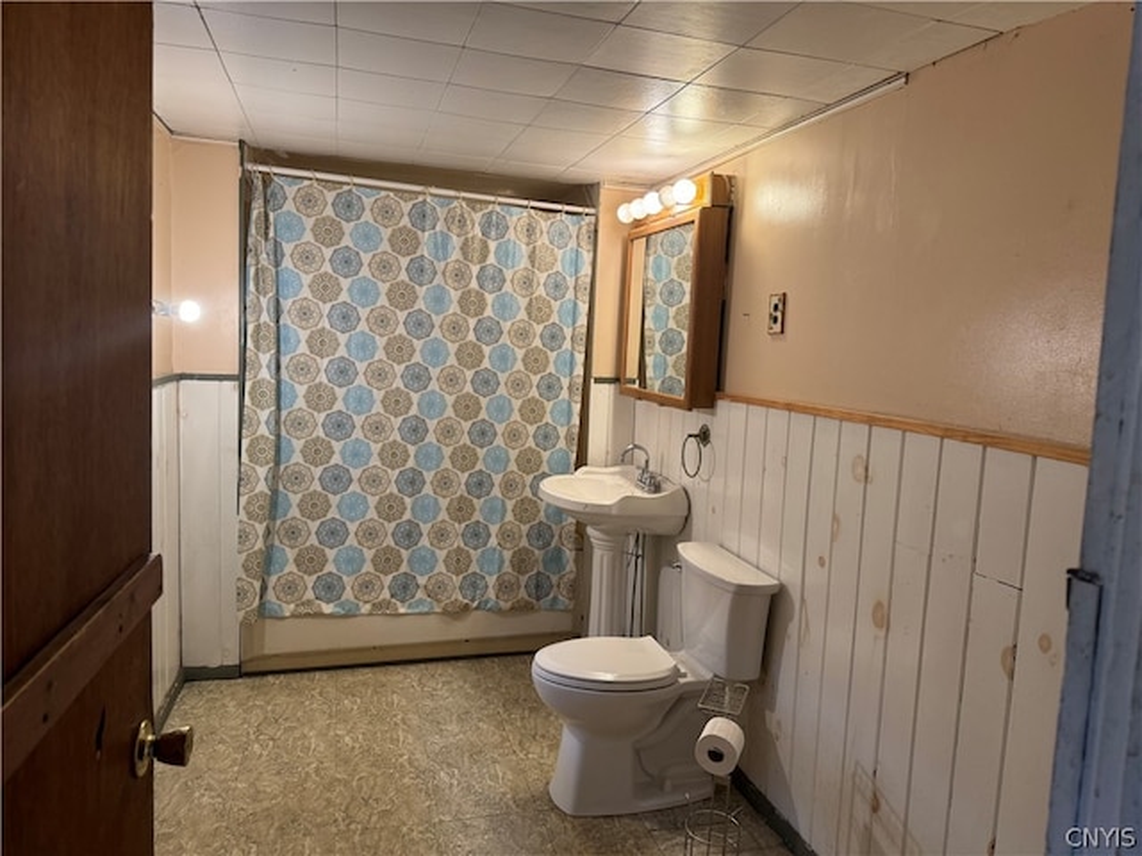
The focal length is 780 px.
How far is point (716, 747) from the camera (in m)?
2.115
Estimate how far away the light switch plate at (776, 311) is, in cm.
238.3
